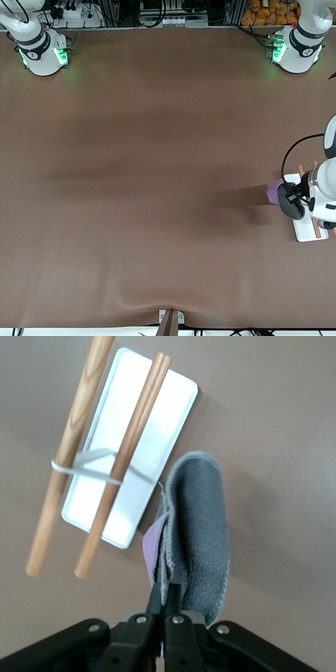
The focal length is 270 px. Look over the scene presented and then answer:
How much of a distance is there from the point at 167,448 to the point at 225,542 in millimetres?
188

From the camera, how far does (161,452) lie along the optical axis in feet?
1.13

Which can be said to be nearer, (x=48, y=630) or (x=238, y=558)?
(x=238, y=558)

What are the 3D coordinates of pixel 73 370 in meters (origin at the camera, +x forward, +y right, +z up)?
(0.344, -0.118, 0.166)

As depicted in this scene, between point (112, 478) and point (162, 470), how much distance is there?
0.10 metres

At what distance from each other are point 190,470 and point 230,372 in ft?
0.61

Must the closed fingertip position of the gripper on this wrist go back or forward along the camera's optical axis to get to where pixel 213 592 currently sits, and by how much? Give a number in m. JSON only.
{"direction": "forward", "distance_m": 0.021}

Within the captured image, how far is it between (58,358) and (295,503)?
0.35m

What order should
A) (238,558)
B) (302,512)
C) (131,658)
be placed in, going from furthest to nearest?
1. (238,558)
2. (302,512)
3. (131,658)

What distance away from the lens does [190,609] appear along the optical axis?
0.616 ft

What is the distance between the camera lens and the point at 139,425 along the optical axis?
24.4 centimetres

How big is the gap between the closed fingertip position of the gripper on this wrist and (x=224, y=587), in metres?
0.04

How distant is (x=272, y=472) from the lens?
1.095 feet

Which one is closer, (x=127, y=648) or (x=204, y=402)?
(x=127, y=648)

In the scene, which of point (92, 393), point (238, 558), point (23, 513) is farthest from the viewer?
point (23, 513)

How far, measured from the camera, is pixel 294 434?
31.7 cm

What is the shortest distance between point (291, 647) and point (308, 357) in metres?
0.40

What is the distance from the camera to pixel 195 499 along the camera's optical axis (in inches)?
7.47

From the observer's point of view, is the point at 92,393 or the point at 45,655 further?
the point at 92,393

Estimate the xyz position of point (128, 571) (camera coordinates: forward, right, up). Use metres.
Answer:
(0.410, -0.059, -0.101)

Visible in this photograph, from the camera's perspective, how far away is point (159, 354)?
0.735 feet

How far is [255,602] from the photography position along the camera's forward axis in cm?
38.7

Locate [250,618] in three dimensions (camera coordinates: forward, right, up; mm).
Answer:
(395, 123, -171)

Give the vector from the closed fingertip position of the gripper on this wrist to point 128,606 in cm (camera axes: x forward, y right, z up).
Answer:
(26.4, -6.1, -9.7)

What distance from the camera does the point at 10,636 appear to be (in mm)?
489

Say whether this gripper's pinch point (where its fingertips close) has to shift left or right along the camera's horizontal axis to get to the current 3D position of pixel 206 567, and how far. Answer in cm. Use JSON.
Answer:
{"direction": "right", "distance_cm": 2.7}

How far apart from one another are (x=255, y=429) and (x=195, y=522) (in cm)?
19.1
